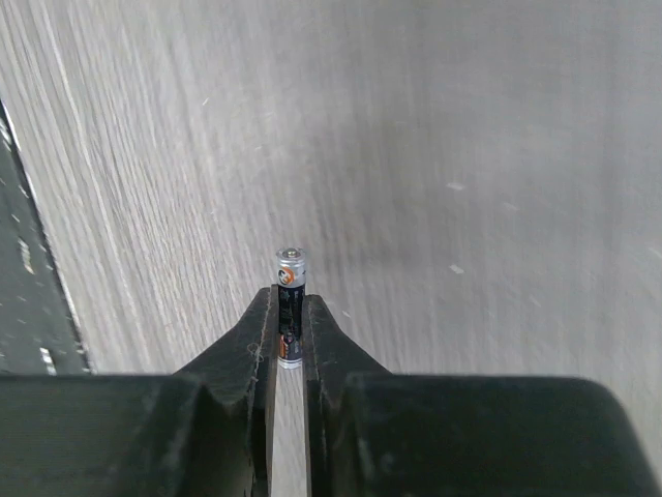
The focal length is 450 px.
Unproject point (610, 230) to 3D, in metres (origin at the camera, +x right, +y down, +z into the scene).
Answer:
(0.110, -0.007, 0.184)

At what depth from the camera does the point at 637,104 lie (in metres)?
0.170

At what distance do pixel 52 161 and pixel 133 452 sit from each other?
186 mm

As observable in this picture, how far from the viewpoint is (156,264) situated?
0.624 ft

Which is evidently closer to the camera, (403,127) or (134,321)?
(403,127)

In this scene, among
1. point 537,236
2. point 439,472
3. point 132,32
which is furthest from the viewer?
point 537,236

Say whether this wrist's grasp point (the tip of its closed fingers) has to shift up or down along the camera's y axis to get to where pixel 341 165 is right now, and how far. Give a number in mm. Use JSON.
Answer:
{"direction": "up", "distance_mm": 50}

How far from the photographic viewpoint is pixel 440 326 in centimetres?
19.7

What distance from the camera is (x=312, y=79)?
0.167 m

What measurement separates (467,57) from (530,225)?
6.9 cm

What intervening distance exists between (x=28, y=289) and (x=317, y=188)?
0.458ft

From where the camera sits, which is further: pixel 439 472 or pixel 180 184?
pixel 180 184

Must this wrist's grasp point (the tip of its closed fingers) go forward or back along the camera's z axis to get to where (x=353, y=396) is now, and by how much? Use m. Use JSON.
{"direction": "back", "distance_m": 0.112}

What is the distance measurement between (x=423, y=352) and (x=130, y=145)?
152 millimetres

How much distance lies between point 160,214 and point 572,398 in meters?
0.175

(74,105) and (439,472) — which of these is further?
(74,105)

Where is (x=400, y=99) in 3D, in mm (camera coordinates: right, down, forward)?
(26, -56, 169)

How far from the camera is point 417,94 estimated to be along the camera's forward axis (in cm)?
16.9

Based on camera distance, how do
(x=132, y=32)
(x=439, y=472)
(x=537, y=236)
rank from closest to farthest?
(x=439, y=472), (x=132, y=32), (x=537, y=236)

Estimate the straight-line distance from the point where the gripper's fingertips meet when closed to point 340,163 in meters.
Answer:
0.061

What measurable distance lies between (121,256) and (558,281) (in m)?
0.185

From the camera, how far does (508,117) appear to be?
17.1 cm

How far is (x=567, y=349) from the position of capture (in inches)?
7.87

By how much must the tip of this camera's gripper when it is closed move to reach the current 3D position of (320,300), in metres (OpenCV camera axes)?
(0.010, -0.002, -0.016)

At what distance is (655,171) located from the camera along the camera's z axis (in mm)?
177

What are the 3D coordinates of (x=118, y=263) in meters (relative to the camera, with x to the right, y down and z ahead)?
(-0.094, 0.007, 0.190)

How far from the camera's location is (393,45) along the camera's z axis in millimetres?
164
